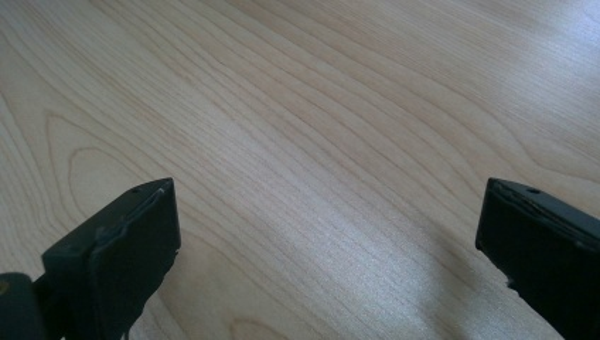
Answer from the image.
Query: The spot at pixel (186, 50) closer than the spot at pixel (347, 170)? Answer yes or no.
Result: no
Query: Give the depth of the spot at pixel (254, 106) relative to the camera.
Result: about 5.6 inches
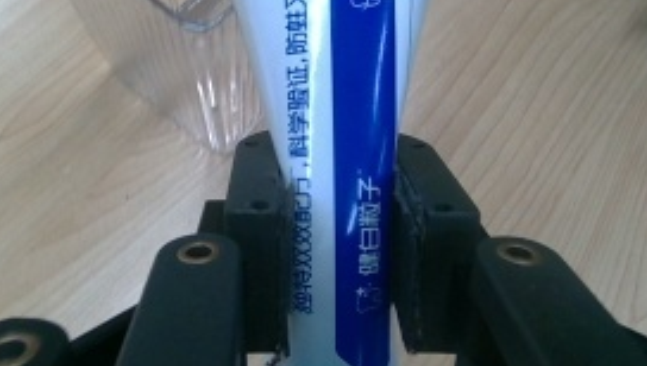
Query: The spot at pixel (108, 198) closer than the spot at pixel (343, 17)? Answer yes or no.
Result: no
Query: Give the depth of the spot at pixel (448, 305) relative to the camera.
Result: about 3.3 inches
